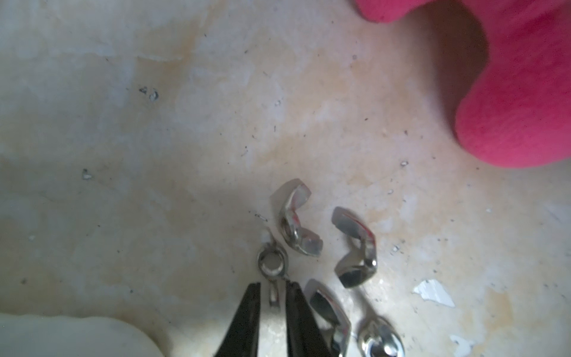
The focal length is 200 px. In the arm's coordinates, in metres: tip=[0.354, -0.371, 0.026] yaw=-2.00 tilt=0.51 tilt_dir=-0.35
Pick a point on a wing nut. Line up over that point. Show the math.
Wing nut: at (272, 265)
Spot straight below the gripper: (279, 285)
Offset right in the picture: about -0.003 m
Offset up in the picture: about 0.010 m
Picture right, in the arm's axes = (cos(yaw), sin(yaw)) = (cos(-2.00), sin(-2.00)) = (-0.416, -0.909)
Picture up, in the arm's axes = (-sin(yaw), cos(yaw)) = (0.909, -0.416)
Move = offset right * picture right + offset up * picture up = -0.003 * (-0.416, -0.909) + 0.010 * (0.909, -0.416) = (0.010, -0.001) m
New position = tip + move = (0.354, -0.371) + (0.010, -0.001) = (0.364, -0.372) m
Distance to move = sqrt(0.010^2 + (-0.001)^2) = 0.010 m
Lined up already (within 0.02 m)? 0.010 < 0.02, so yes
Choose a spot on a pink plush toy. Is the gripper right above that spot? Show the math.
Pink plush toy: at (510, 93)
Spot straight below the gripper: (279, 285)
Offset right in the picture: about 0.076 m
Offset up in the picture: about 0.074 m
Picture right, in the arm's axes = (cos(yaw), sin(yaw)) = (cos(-2.00), sin(-2.00)) = (-0.416, -0.909)
Picture up, in the arm's axes = (-sin(yaw), cos(yaw)) = (0.909, -0.416)
Move = offset right * picture right + offset up * picture up = 0.076 * (-0.416, -0.909) + 0.074 * (0.909, -0.416) = (0.036, -0.100) m
New position = tip + move = (0.354, -0.371) + (0.036, -0.100) = (0.390, -0.471) m
Distance to move = sqrt(0.036^2 + (-0.100)^2) = 0.106 m
Lined up (within 0.02 m)? 0.106 >= 0.02, so no
